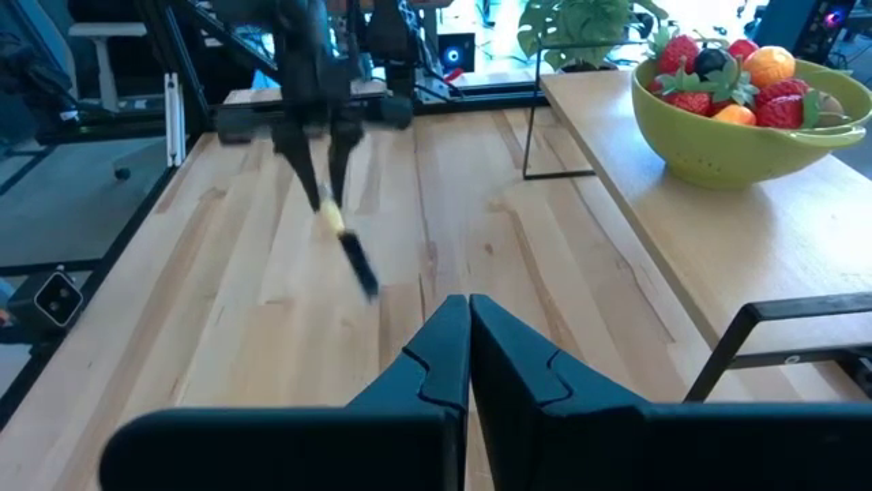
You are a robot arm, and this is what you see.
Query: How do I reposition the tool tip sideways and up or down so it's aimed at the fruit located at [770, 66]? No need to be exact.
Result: Move 21 cm right and 6 cm up.
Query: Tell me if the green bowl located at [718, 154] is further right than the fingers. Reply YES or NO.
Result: YES
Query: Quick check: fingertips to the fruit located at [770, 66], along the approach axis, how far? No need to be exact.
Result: The fruit located at [770, 66]: 22 cm.
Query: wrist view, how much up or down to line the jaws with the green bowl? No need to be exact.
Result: Move 1 cm up.
